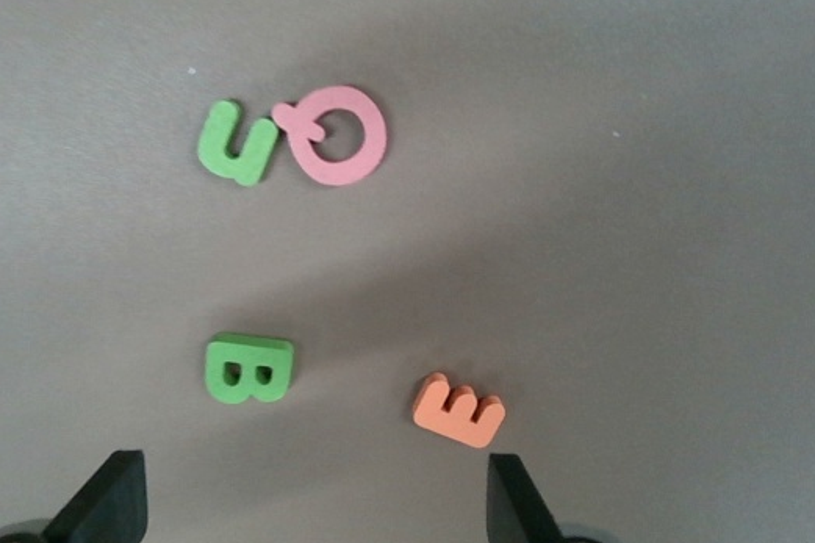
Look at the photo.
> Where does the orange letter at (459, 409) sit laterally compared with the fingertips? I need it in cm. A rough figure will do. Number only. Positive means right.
5
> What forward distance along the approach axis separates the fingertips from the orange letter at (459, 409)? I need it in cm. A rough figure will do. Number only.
6
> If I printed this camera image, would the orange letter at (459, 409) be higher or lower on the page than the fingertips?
higher
